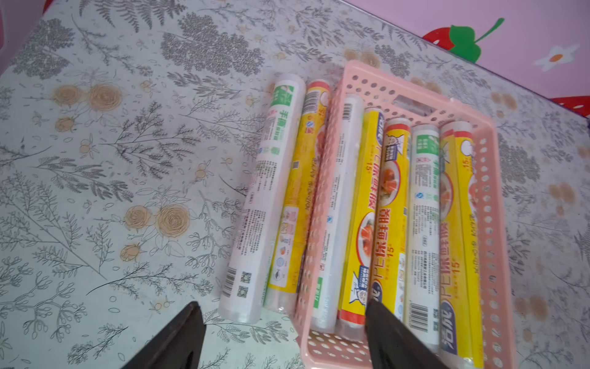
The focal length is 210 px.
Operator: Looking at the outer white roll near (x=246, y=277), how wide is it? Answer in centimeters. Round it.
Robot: about 4 cm
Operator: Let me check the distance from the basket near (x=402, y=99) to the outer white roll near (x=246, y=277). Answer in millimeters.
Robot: about 323 mm
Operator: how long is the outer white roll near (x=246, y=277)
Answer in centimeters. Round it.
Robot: about 30 cm
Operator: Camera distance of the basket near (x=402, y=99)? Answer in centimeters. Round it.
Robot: about 31 cm
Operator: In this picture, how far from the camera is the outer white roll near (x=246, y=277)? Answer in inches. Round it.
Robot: about 9 in
